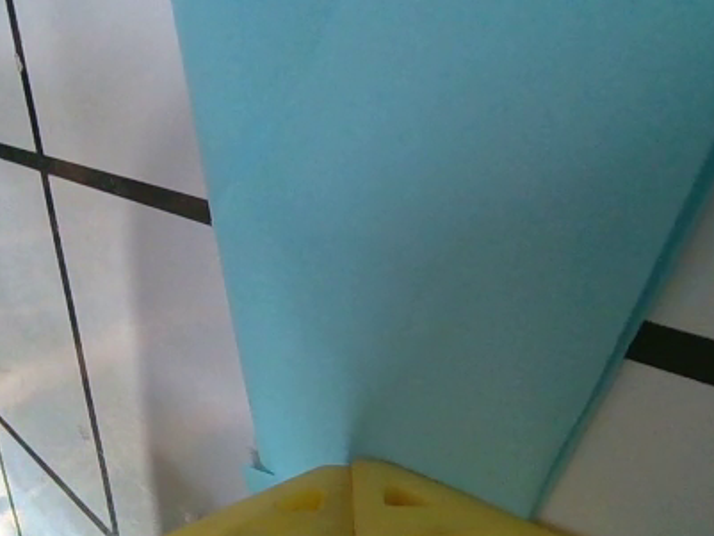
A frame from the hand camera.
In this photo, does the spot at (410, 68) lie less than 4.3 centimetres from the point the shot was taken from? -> no
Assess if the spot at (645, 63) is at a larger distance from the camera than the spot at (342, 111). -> no
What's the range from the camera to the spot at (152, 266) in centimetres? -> 12.3
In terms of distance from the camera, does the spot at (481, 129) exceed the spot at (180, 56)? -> no
